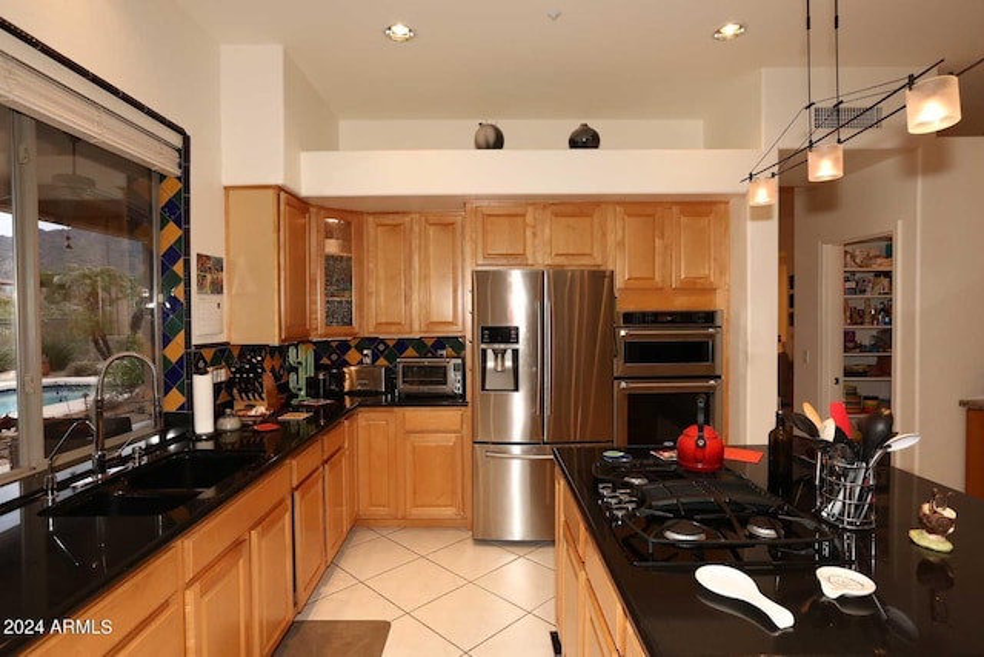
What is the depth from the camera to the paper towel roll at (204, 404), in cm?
254.3
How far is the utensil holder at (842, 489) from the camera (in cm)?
139.9
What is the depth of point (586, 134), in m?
3.422
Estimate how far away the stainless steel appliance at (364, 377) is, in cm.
395.3
